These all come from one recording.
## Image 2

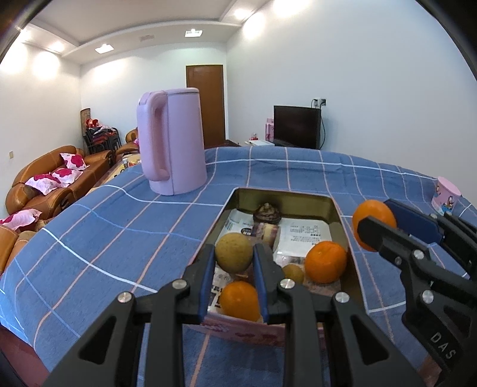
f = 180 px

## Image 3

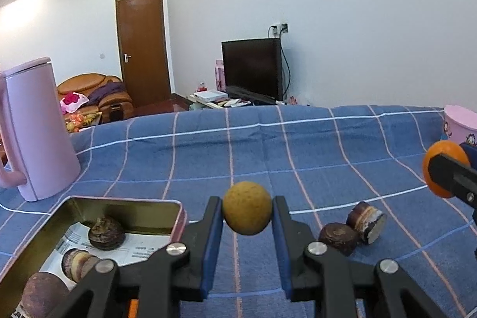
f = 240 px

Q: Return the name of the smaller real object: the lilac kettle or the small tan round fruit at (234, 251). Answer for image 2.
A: small tan round fruit
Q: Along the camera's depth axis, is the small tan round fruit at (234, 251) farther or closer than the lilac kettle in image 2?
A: closer
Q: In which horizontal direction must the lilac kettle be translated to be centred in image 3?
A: right
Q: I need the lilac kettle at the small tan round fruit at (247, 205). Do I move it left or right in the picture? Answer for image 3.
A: right
